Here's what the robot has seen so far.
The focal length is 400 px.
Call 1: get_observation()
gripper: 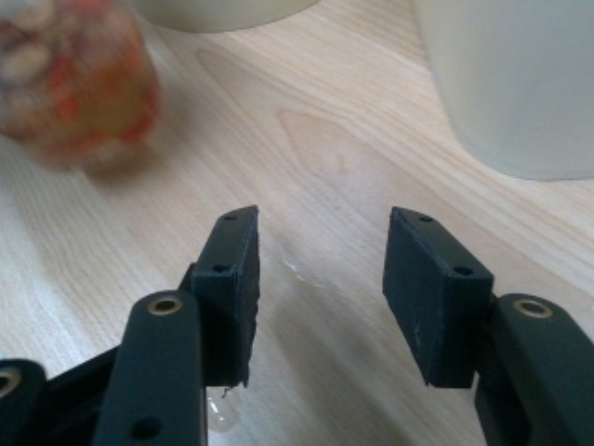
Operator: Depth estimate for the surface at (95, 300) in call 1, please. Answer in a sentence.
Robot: Seen from the camera, the surface at (95, 300) in call 1 lies at a depth of 0.129 metres.
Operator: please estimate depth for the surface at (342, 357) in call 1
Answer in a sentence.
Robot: The surface at (342, 357) in call 1 is at a depth of 0.111 metres.
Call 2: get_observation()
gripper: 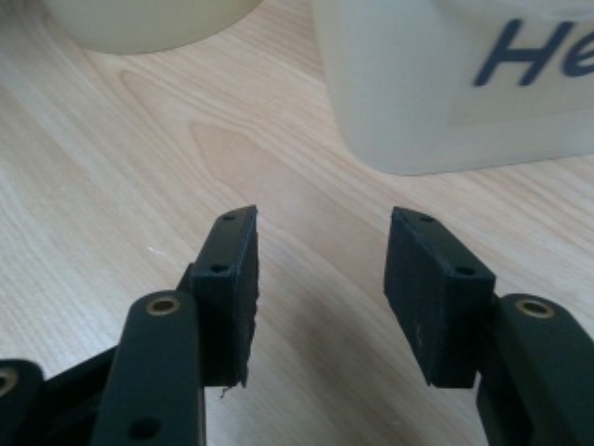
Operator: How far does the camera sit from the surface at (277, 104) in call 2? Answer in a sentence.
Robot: As far as I can tell, the surface at (277, 104) in call 2 is 0.177 metres from the camera.
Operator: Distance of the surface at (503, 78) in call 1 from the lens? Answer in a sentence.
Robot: The estimated depth of the surface at (503, 78) in call 1 from the camera is 0.108 metres.
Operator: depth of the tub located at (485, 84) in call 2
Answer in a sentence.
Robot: The scene depth at the tub located at (485, 84) in call 2 is 0.112 metres.
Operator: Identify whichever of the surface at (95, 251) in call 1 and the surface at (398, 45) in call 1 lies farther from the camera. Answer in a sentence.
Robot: Of the surface at (95, 251) in call 1 and the surface at (398, 45) in call 1, the more distant from the viewpoint is the surface at (398, 45) in call 1.
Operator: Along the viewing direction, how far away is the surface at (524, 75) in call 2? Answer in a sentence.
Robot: The distance from the camera to the surface at (524, 75) in call 2 comes out to 0.110 metres.
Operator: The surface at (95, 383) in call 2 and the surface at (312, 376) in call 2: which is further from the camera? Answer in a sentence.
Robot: Between the surface at (95, 383) in call 2 and the surface at (312, 376) in call 2, the one lying at greater depth is the surface at (312, 376) in call 2.
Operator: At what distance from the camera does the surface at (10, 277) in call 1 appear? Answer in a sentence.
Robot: From where the picture was taken, the surface at (10, 277) in call 1 is about 0.137 metres away.
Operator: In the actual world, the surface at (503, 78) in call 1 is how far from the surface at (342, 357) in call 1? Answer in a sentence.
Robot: Between the surface at (503, 78) in call 1 and the surface at (342, 357) in call 1, the distance is 0.086 metres.
